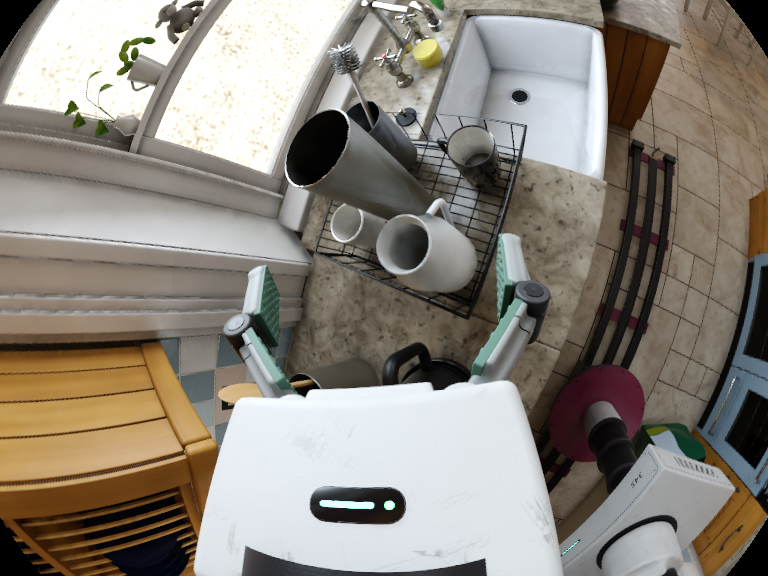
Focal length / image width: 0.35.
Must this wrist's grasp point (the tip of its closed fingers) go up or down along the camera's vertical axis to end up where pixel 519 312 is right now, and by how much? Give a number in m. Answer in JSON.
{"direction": "down", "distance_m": 0.023}

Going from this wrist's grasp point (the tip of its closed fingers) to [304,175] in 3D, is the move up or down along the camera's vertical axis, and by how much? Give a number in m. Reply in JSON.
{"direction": "up", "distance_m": 0.128}

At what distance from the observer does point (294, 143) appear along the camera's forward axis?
0.287 m

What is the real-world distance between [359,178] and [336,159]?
0.100 m

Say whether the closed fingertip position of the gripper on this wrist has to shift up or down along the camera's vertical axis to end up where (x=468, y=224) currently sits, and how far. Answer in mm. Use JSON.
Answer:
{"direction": "up", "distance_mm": 115}

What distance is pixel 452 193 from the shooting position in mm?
499

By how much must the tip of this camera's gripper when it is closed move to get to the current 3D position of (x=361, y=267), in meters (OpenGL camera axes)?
(-0.053, 0.036, -0.490)

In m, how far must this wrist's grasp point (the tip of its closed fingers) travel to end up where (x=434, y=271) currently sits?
0.163

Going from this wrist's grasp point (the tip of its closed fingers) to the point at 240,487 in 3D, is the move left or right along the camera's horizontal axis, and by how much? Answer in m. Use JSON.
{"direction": "left", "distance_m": 0.031}

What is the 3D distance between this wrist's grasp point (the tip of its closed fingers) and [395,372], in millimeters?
255

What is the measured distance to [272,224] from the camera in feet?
2.475

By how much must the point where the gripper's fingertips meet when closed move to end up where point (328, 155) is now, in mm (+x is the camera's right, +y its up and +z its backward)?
(-74, 168, -176)

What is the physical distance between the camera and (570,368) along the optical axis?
1.093 m

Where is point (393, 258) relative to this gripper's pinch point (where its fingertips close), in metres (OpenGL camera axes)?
(0.015, 0.027, -0.216)

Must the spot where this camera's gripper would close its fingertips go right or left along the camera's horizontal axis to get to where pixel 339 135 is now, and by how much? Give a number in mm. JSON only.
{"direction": "left", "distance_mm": 57}

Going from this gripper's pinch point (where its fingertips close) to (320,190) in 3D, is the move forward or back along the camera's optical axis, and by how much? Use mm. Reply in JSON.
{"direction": "forward", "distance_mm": 117}

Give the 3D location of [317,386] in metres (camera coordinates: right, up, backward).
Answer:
(-0.158, -0.234, -0.599)

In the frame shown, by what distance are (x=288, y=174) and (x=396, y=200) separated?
5.88 inches

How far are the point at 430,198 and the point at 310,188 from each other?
248 millimetres

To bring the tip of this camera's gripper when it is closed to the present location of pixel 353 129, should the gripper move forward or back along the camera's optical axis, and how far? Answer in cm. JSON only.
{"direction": "forward", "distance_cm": 8.4}
